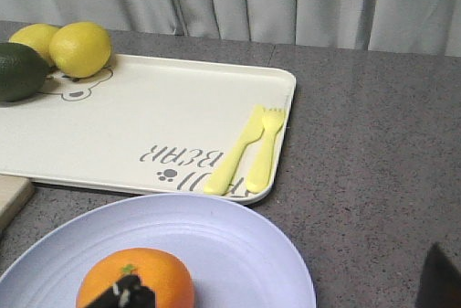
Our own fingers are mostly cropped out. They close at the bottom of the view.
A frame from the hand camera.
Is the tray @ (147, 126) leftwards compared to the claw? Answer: yes
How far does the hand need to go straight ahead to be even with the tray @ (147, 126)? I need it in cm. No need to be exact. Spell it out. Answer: forty centimetres
